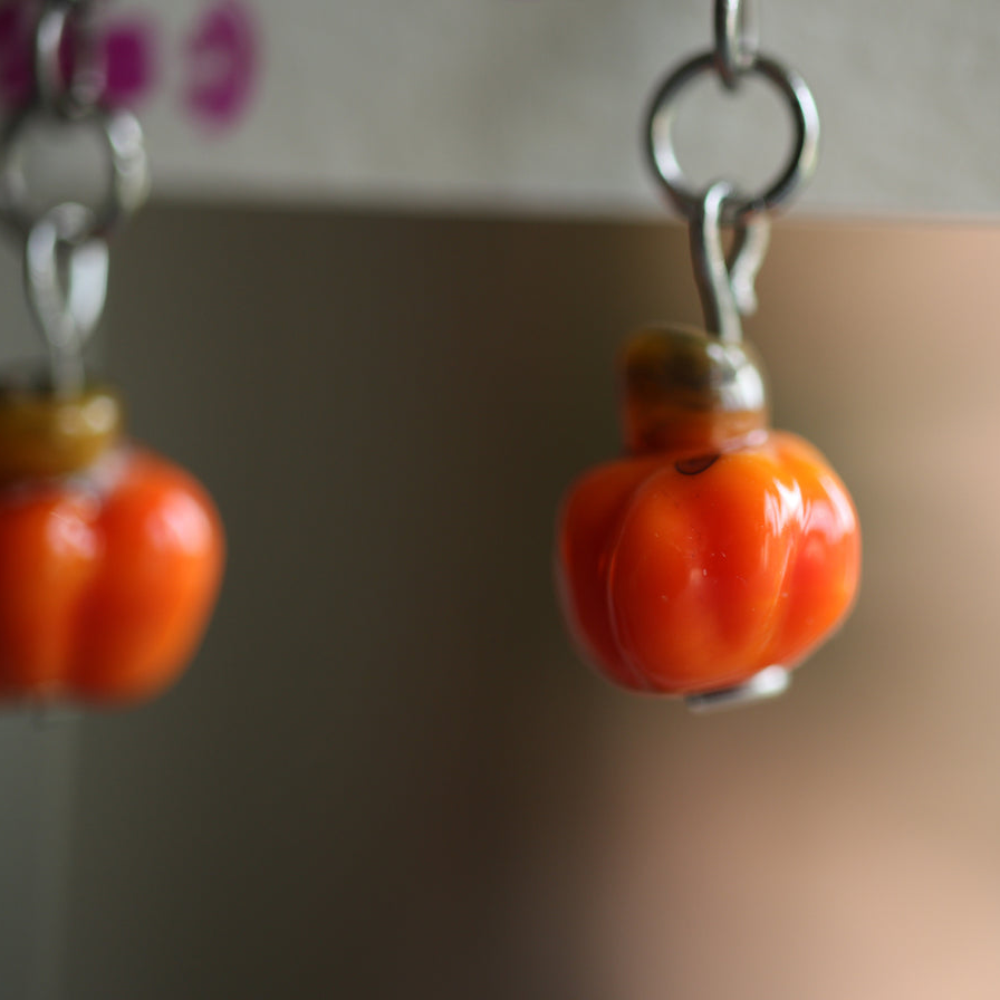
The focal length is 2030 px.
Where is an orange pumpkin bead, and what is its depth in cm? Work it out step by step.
Pixel: (703, 531)
Edge pixels: (700, 335), (707, 693)
Size in pixels = sqrt((707 - 700)^2 + (693 - 335)^2) = 358 px
Actual size: about 1.1 cm
Distance = focal length * actual size / size in pixels = 2030 * 1.1 / 358 = 6.2 cm
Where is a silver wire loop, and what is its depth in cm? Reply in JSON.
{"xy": [66, 286], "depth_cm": 8.3}
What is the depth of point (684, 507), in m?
0.064
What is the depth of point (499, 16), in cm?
8.4
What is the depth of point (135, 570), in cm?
7.4
